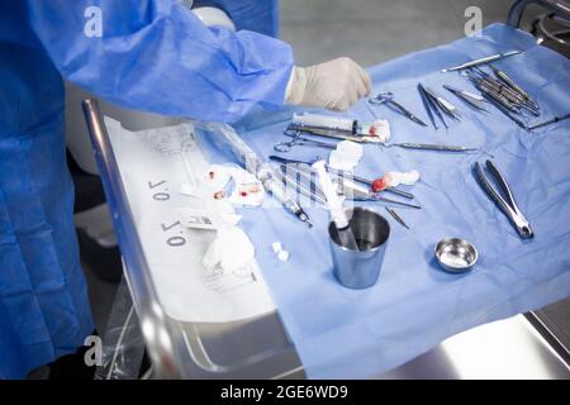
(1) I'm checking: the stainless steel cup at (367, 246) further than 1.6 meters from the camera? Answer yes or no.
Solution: no
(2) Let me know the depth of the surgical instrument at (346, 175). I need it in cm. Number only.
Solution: 112.4
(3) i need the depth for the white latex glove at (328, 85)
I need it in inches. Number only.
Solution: 44.4
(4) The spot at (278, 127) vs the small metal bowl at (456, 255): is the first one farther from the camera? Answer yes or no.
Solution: yes
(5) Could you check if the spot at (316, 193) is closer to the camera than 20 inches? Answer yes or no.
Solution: no
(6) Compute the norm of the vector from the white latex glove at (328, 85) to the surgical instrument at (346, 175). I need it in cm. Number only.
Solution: 12.1
